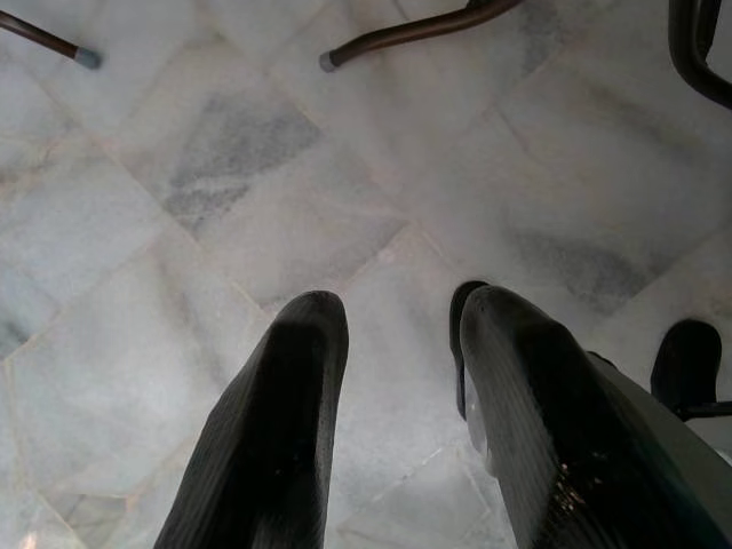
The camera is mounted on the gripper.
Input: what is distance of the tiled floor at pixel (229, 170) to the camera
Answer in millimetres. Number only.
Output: 687
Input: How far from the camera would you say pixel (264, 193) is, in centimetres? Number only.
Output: 68.0
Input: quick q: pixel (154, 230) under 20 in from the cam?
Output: No
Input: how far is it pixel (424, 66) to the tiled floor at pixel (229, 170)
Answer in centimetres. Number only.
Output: 31.9
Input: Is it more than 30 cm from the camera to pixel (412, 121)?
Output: Yes
